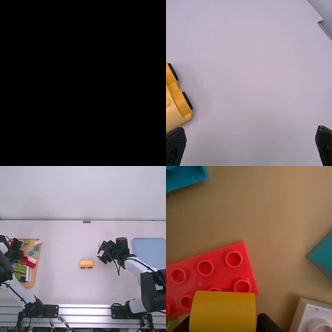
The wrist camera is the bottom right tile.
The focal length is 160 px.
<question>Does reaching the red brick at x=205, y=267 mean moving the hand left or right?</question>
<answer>Left for the red brick at x=205, y=267.</answer>
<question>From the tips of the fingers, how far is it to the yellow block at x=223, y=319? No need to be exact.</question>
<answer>2 cm away.</answer>
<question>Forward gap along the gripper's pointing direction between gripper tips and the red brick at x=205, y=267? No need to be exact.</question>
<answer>Still 1 cm.</answer>
